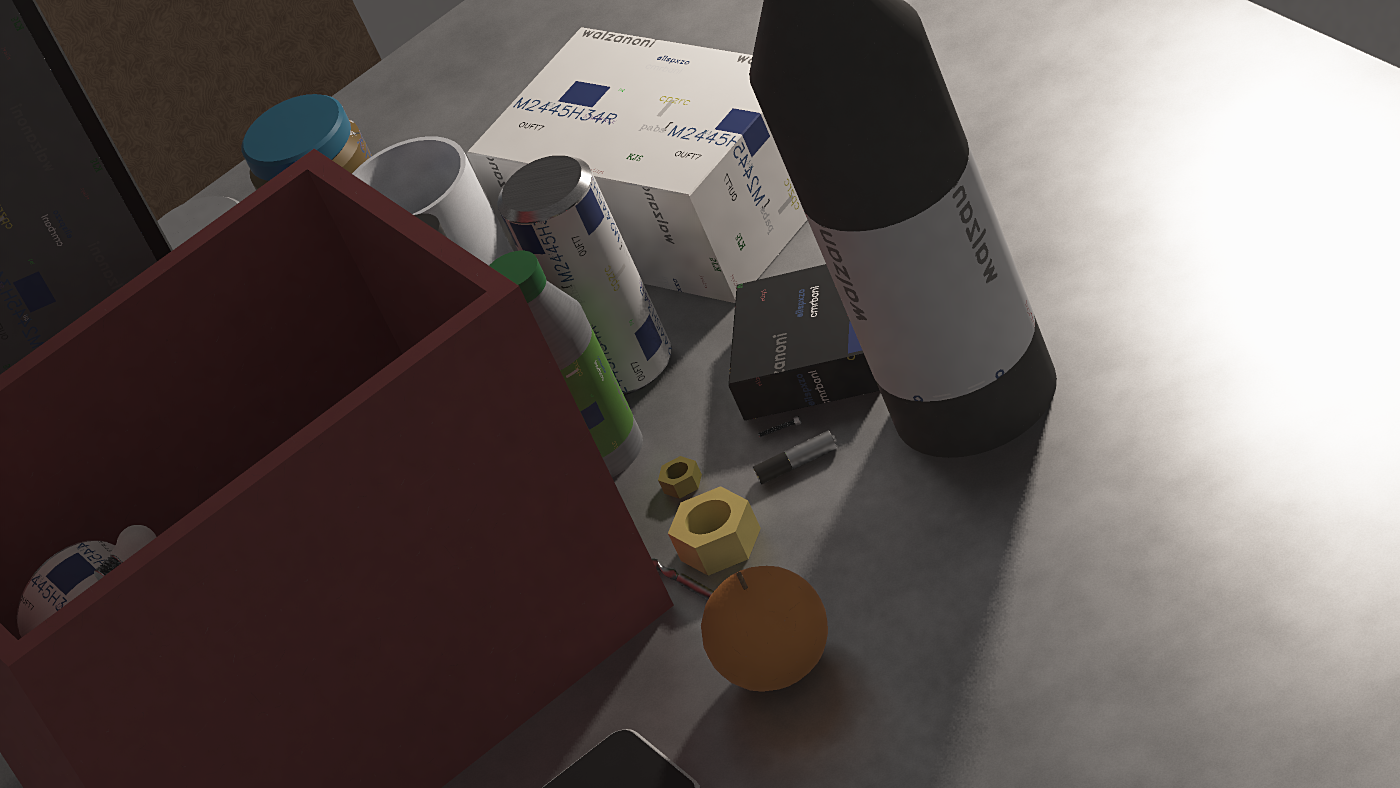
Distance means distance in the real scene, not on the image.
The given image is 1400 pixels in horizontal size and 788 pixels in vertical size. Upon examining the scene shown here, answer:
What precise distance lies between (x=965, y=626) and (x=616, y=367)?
30.0 cm

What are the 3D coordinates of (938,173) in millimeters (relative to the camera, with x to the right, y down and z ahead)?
(116, -107, 1986)

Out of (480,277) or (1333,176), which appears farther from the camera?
(1333,176)

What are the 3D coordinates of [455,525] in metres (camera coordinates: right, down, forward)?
(-0.118, 0.064, 1.978)

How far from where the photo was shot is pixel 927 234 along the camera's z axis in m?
1.998

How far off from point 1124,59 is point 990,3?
0.116 m

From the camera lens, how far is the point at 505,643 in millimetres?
2025

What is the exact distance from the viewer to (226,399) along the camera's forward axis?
2107 millimetres

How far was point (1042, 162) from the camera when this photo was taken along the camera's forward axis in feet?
7.373

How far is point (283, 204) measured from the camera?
6.829 feet

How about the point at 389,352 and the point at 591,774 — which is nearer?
the point at 591,774

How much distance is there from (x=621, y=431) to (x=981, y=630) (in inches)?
10.53

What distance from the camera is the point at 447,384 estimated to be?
6.375ft

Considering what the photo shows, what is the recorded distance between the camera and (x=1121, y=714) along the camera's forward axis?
1.914 metres

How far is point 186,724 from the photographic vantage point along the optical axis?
1.931 meters

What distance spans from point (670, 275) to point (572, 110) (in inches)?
4.43

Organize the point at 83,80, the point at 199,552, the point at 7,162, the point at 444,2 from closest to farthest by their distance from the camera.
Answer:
1. the point at 199,552
2. the point at 7,162
3. the point at 83,80
4. the point at 444,2
